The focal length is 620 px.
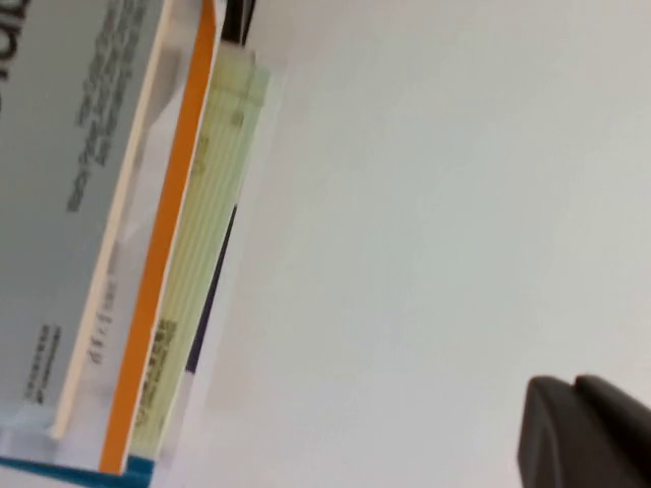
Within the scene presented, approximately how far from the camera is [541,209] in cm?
39.2

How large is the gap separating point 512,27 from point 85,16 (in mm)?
281

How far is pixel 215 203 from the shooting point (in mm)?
276

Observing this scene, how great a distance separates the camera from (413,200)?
37.9 centimetres

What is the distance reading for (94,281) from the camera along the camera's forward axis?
21.9cm

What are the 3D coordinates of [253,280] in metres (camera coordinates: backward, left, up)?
(-0.356, 0.040, -0.013)

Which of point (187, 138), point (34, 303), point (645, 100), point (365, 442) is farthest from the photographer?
point (645, 100)

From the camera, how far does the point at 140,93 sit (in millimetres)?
223

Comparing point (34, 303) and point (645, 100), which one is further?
point (645, 100)

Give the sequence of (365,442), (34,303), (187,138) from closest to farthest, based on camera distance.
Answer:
(34,303)
(187,138)
(365,442)

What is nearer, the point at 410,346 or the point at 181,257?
the point at 181,257

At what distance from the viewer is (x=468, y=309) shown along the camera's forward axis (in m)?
0.376

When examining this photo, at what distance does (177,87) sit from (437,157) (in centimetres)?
18.8

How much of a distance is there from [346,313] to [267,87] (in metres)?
0.141

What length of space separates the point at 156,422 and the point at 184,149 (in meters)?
0.114

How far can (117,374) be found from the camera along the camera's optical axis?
234 millimetres

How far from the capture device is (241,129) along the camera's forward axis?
11.08 inches

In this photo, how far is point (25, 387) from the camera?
0.207m

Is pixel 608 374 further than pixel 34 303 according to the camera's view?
Yes

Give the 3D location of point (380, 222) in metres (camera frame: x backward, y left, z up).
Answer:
(-0.374, -0.035, 0.022)

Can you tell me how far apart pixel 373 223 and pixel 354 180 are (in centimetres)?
2.9

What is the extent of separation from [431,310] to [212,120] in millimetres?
176

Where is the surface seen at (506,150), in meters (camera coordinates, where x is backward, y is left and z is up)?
(-0.393, -0.116, 0.068)
